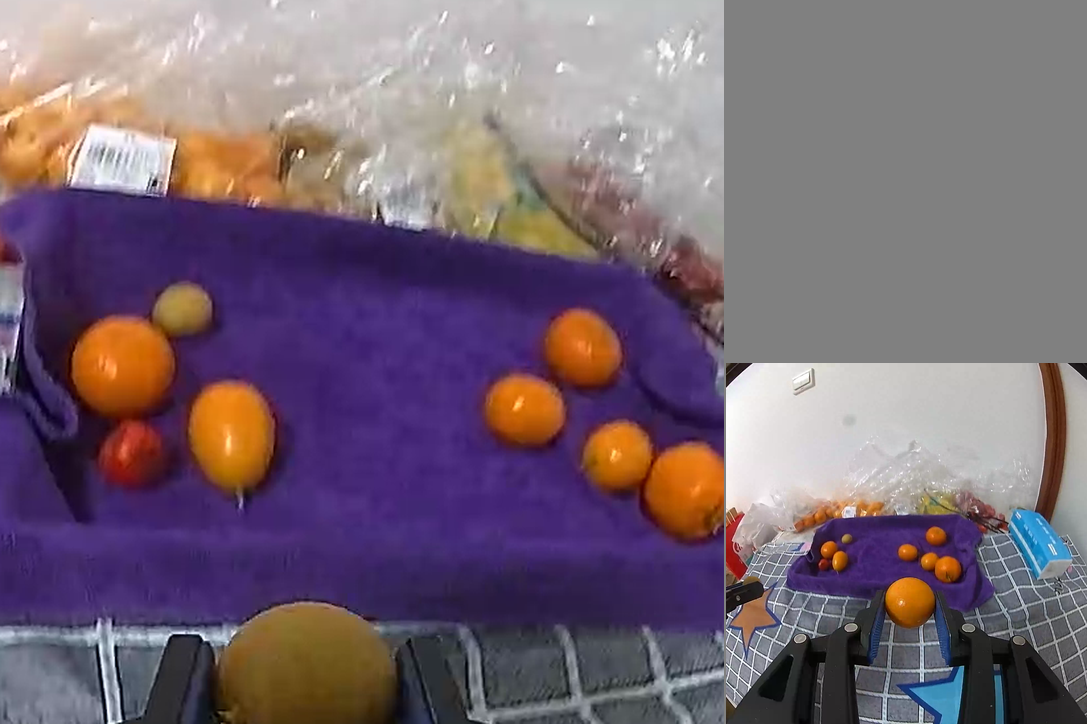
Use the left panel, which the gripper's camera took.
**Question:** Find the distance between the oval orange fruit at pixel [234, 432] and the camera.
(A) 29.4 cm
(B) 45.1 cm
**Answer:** (A)

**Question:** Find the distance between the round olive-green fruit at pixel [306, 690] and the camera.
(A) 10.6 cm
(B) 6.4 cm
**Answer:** (A)

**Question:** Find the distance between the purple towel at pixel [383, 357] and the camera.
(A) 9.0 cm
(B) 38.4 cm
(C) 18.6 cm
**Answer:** (B)

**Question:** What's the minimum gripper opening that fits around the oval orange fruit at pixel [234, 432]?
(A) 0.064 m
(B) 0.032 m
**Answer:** (B)

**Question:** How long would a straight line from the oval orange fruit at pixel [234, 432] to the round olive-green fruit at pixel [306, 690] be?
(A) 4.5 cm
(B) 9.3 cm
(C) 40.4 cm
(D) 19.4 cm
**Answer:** (D)

